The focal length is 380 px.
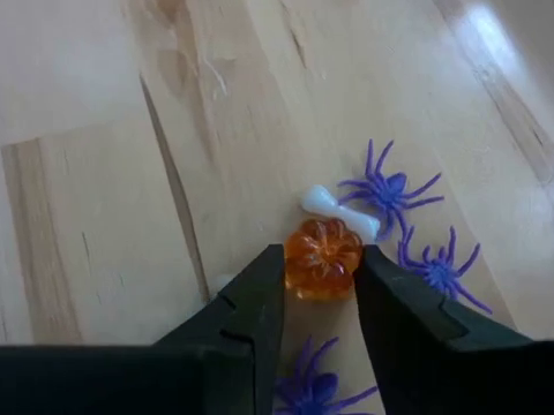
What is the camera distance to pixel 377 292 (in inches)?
3.34

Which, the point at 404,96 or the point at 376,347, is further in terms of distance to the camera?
the point at 404,96

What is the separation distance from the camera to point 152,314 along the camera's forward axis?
10.2 cm

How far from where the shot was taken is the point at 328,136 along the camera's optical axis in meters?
0.124

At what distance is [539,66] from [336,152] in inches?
3.78

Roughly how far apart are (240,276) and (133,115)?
0.221ft

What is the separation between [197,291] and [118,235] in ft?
0.091

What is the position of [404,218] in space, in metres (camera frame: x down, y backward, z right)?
(0.004, -0.119, 0.041)

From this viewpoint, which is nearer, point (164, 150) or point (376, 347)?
point (376, 347)

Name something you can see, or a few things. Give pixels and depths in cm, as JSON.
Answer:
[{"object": "wooden table", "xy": [75, 231], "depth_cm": 10.6}]

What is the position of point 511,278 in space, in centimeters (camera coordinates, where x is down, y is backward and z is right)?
(2.3, -11.7, 7.6)

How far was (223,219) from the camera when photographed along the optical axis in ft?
0.368

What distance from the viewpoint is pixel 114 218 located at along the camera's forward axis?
109mm

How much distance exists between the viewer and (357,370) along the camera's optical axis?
0.341ft

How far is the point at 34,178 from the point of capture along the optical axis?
4.31 inches

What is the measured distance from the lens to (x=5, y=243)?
103 mm

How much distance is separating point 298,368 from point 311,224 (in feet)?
0.132

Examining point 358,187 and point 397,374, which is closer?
point 397,374
